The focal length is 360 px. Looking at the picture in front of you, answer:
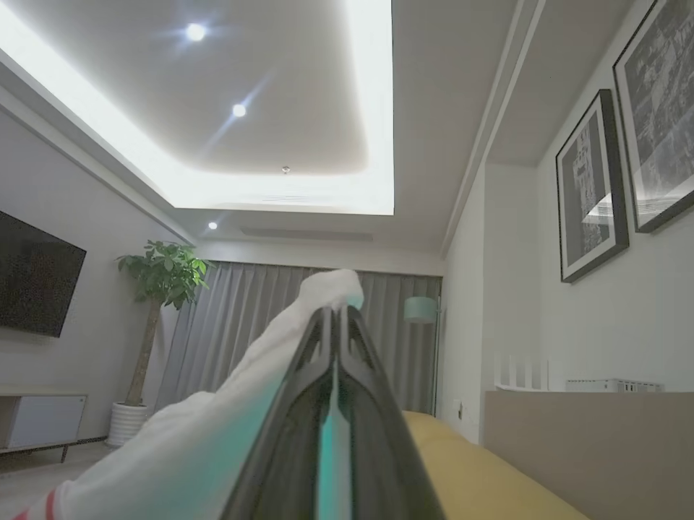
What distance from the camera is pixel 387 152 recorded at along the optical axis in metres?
2.684

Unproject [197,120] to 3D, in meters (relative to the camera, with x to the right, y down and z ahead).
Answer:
(-1.139, -1.058, 2.739)

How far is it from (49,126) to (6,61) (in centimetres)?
54.2

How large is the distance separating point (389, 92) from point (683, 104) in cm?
158.0

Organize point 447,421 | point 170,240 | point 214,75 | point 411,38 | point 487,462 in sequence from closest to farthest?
point 487,462
point 411,38
point 214,75
point 447,421
point 170,240

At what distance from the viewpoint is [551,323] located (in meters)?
1.693

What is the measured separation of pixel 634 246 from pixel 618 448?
2.425 feet

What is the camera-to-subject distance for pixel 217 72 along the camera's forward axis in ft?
7.528

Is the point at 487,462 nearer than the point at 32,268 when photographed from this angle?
Yes

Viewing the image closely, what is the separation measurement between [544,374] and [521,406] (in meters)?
0.599

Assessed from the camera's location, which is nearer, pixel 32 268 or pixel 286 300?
pixel 32 268

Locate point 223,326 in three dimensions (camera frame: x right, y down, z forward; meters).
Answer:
(-1.489, 0.798, 4.183)

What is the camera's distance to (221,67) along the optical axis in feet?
7.369

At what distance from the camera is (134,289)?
11.495ft

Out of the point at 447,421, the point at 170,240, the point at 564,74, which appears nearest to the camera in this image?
the point at 564,74

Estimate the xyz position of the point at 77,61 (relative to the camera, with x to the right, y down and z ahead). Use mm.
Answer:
(-1781, -1318, 2318)

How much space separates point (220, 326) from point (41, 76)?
2.823 metres

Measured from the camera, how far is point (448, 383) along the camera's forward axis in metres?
2.818

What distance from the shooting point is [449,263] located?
11.688ft

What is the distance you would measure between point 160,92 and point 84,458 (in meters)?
2.824

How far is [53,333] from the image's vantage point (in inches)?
100.76

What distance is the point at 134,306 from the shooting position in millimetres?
3502

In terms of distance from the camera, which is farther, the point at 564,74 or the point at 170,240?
the point at 170,240
